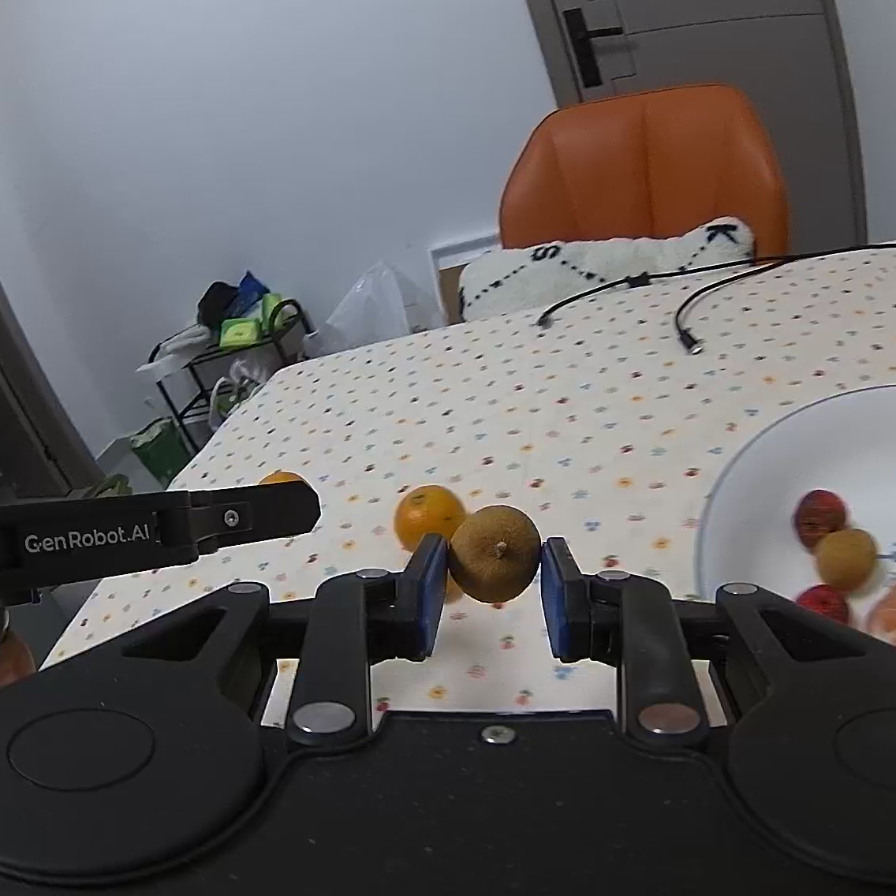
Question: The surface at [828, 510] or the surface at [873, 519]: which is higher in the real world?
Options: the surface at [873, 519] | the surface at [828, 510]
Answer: the surface at [828, 510]

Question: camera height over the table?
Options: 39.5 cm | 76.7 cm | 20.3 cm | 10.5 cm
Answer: 20.3 cm

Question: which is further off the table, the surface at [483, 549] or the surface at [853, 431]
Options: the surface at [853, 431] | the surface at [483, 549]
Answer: the surface at [483, 549]

